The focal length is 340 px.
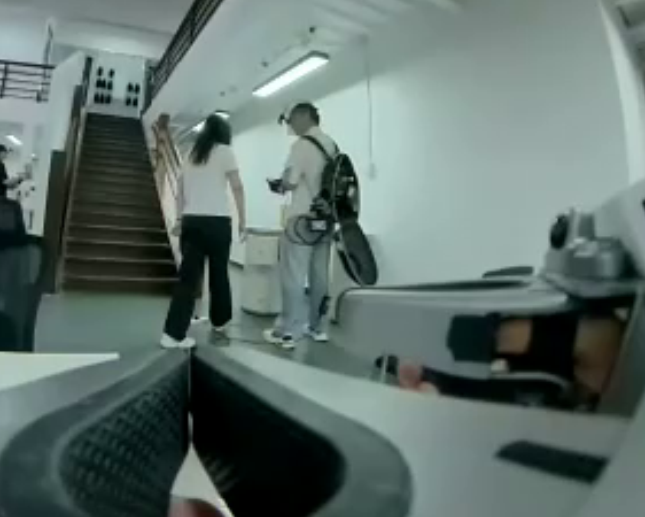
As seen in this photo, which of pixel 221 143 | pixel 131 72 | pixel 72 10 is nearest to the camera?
pixel 221 143

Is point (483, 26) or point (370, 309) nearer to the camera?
point (370, 309)

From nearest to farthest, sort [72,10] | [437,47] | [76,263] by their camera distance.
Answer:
[437,47] → [76,263] → [72,10]

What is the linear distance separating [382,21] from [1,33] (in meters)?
6.920

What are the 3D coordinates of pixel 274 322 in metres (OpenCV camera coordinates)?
(-0.367, 0.519, 2.842)

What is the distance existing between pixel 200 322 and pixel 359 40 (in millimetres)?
2904

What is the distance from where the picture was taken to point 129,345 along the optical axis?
190.5 centimetres

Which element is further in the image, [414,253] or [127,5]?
[127,5]

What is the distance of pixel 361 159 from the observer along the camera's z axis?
321.7 cm

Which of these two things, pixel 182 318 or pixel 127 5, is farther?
pixel 127 5

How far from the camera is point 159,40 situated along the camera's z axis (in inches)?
228.72

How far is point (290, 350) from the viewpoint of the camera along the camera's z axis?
235.6cm

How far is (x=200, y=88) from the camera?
12.434ft

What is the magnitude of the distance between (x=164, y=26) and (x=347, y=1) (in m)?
5.060

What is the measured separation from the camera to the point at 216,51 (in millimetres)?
2845

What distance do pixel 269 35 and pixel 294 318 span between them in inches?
95.57

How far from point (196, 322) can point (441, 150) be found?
219.3cm

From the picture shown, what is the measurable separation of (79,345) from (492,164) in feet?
9.296

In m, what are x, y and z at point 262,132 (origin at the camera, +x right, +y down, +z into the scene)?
(-0.727, -1.668, 4.398)

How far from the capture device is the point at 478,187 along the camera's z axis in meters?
2.438

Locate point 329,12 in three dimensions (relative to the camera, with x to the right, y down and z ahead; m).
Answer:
(0.198, -2.008, 2.536)

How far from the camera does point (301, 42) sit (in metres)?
2.977

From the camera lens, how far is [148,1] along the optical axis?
491.8 centimetres
